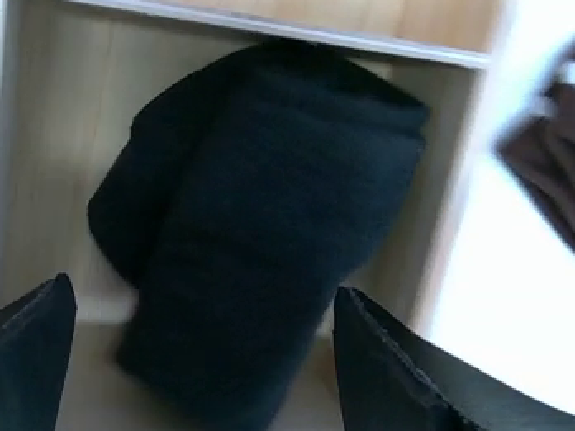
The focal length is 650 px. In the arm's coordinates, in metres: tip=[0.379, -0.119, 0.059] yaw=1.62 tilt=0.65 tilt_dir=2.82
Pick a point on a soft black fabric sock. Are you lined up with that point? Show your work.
Soft black fabric sock: at (291, 192)
Spot straight below the gripper: (189, 272)
Error right in the picture ≈ 0.025 m
Error up in the picture ≈ 0.021 m
Picture right, in the arm's axes = (cos(yaw), sin(yaw)) = (cos(1.62), sin(1.62)) = (-0.049, 0.999)
Picture up, in the arm's axes = (-sin(yaw), cos(yaw)) = (-0.999, -0.049)
Move = error right × picture right + error up × picture up = 0.025 × (-0.049, 0.999) + 0.021 × (-0.999, -0.049) = (-0.022, 0.024) m
New position = tip + move = (0.379, -0.119) + (-0.022, 0.024) = (0.357, -0.095) m
Distance to move = √((-0.022)² + 0.024²) = 0.033 m
Lined up (within 0.02 m)? 0.033 ≥ 0.02, so no
